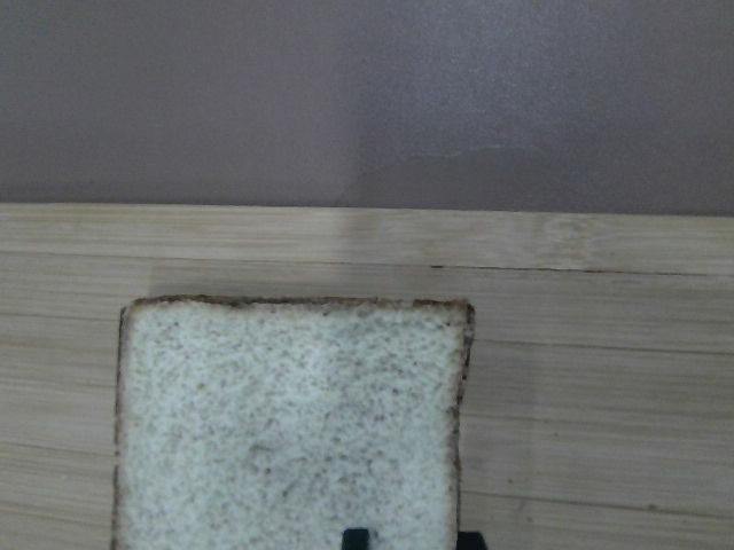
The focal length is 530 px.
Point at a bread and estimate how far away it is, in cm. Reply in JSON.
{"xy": [283, 423], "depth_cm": 15.6}
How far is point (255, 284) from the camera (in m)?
0.178
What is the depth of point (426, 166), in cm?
19.2
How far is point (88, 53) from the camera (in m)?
0.224
